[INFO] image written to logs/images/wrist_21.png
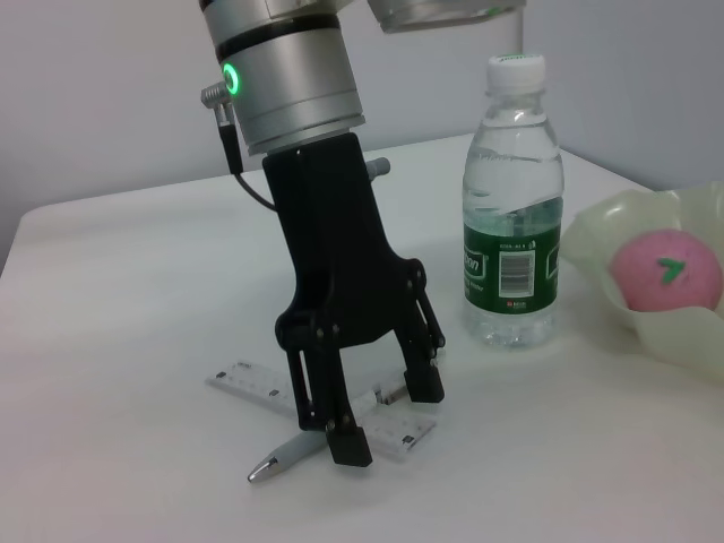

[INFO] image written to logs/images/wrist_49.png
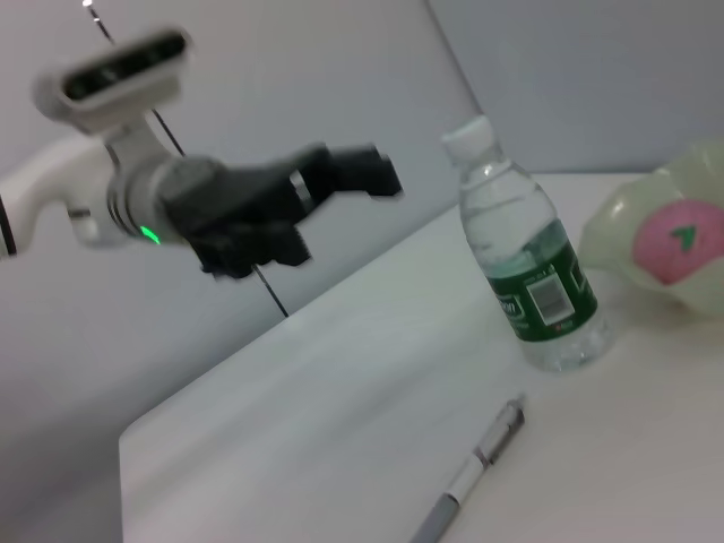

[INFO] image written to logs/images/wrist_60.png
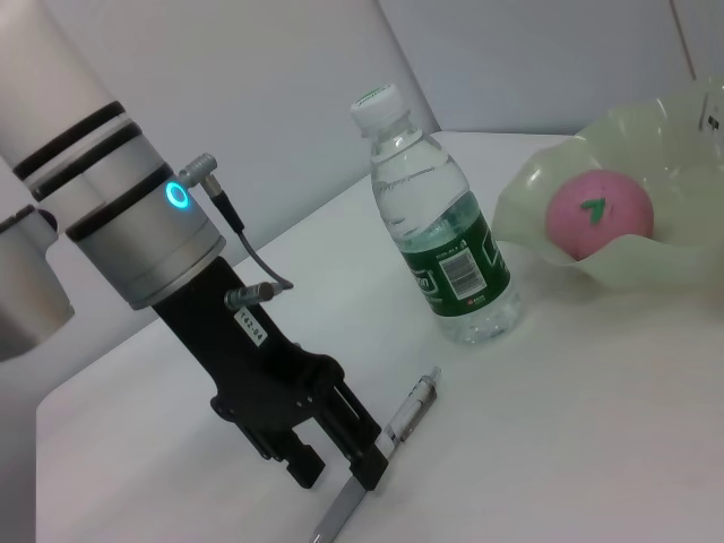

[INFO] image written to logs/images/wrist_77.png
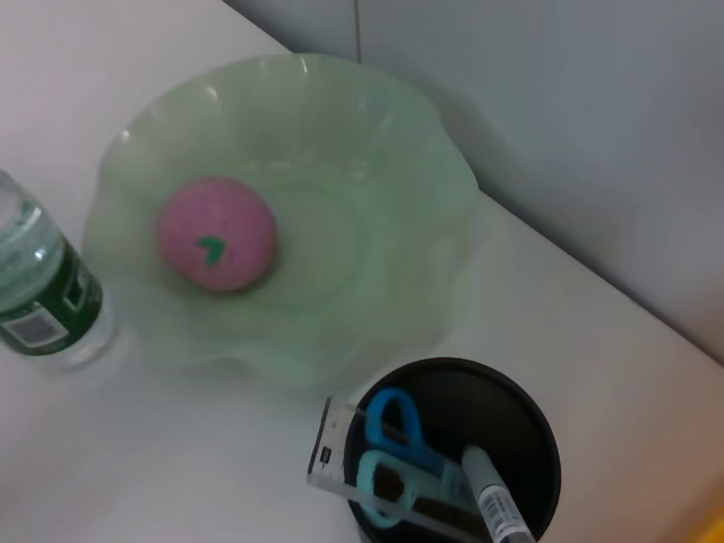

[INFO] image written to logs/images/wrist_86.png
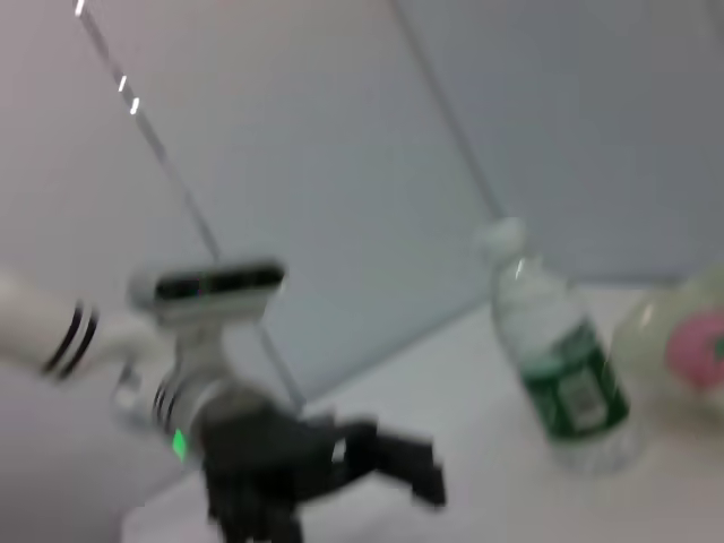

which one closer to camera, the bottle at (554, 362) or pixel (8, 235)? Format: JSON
{"estimate": "bottle at (554, 362)"}
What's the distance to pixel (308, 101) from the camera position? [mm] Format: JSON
{"estimate_mm": 850}
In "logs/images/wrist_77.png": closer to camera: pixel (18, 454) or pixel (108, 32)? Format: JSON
{"estimate": "pixel (18, 454)"}
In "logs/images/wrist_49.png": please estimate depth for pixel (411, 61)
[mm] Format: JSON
{"estimate_mm": 866}
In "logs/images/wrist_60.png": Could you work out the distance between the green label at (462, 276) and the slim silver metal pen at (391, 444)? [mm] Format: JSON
{"estimate_mm": 112}
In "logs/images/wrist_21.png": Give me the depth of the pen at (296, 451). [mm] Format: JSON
{"estimate_mm": 357}
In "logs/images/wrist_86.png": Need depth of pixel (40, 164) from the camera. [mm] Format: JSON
{"estimate_mm": 761}
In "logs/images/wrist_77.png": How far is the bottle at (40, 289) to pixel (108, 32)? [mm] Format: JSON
{"estimate_mm": 283}
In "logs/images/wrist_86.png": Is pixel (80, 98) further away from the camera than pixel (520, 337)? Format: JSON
{"estimate": true}
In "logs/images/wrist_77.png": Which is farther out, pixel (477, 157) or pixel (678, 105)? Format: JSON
{"estimate": "pixel (477, 157)"}
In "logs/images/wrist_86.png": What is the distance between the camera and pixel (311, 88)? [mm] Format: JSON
{"estimate_mm": 851}
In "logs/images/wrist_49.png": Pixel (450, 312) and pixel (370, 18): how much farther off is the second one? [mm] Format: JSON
{"estimate_mm": 206}
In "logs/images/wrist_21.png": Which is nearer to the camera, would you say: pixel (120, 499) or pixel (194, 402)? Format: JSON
{"estimate": "pixel (120, 499)"}
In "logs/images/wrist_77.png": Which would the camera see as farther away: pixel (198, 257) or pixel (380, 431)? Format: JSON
{"estimate": "pixel (198, 257)"}
